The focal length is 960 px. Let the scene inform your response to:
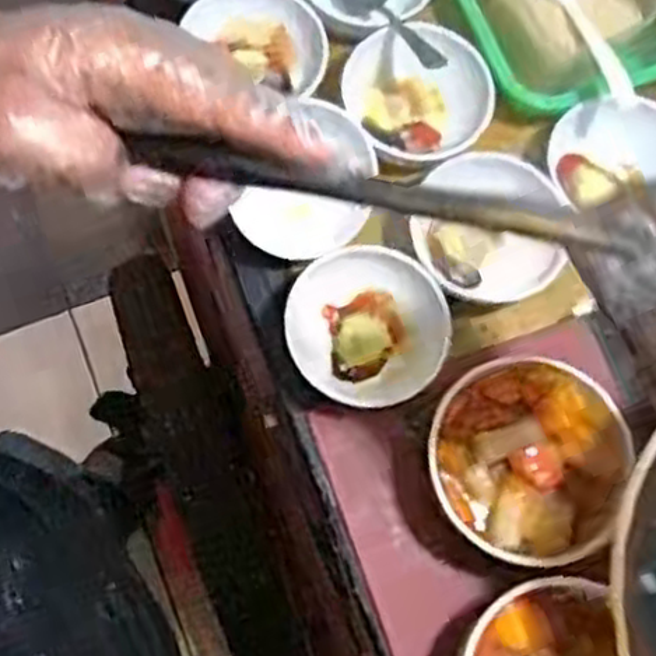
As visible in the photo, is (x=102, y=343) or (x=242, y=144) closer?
(x=242, y=144)

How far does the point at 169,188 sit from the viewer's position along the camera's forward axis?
367 mm

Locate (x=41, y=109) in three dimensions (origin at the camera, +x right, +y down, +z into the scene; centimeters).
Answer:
(-9.8, -7.4, 31.7)

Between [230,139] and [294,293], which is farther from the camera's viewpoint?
[294,293]

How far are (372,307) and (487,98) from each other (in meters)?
0.15

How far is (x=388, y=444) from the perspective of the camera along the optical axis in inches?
22.66

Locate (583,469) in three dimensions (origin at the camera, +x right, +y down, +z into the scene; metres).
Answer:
(0.135, 0.074, 0.519)

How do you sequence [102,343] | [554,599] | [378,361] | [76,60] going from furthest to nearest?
1. [102,343]
2. [378,361]
3. [554,599]
4. [76,60]

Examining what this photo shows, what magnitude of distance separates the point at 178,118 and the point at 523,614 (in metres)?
0.32

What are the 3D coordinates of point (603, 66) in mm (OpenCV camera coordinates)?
(168, -160, 585)

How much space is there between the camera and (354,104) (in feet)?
2.00

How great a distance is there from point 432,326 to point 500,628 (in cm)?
17.6

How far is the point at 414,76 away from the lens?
62.9 centimetres

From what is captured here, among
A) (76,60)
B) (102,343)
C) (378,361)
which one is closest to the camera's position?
(76,60)

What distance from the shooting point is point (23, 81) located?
1.024 ft

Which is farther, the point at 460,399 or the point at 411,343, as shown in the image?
the point at 411,343

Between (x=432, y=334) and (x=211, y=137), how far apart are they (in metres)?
0.28

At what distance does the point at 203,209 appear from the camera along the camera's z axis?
36.3cm

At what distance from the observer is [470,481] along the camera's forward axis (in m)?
0.52

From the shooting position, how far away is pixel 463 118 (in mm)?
629

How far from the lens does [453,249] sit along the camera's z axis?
0.60 m

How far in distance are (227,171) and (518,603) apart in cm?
28.3

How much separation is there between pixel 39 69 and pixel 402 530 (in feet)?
1.18
